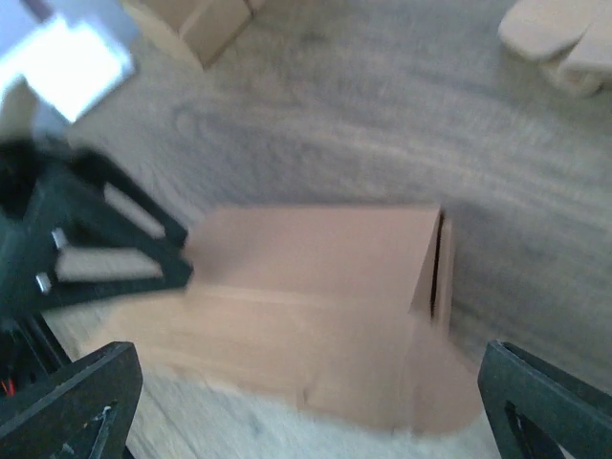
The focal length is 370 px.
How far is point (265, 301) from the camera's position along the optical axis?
0.186m

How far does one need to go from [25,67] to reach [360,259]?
6.74 inches

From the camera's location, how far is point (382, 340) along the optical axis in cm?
14.7

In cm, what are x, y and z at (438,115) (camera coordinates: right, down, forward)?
(11.1, -9.4, 30.6)

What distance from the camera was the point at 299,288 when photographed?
0.187 meters

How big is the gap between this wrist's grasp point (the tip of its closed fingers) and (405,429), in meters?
0.054

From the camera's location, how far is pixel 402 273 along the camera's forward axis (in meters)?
0.177

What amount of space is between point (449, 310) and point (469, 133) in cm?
14.1

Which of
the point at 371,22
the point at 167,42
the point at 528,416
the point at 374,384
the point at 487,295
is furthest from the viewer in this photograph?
the point at 167,42

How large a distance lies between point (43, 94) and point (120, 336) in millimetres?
125

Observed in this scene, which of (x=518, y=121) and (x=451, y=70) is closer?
(x=518, y=121)

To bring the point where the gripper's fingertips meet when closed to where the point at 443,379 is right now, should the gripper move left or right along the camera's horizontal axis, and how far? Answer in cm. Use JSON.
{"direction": "right", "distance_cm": 5.0}

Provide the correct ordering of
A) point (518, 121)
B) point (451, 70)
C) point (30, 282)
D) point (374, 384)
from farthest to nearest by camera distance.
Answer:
point (451, 70)
point (518, 121)
point (30, 282)
point (374, 384)

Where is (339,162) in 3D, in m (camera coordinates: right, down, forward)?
(0.031, -0.059, 0.328)

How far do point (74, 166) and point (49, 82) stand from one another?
6.0 cm

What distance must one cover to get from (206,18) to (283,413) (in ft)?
1.399

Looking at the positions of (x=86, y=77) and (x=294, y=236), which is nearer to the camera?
(x=86, y=77)

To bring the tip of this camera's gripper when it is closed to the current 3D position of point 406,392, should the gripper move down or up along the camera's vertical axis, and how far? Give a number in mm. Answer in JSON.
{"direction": "down", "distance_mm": 23}

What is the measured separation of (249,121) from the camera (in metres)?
0.396

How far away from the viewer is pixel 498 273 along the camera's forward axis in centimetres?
24.2

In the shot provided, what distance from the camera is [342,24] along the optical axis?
0.397 meters

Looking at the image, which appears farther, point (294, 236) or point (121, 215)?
point (294, 236)

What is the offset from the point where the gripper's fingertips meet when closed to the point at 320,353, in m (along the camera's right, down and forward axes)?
(0.005, 0.016, 0.056)

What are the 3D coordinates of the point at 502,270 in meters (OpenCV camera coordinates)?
(0.130, 0.027, 0.242)

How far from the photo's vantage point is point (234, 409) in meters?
0.280

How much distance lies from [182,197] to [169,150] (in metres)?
0.075

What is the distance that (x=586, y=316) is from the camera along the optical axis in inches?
8.44
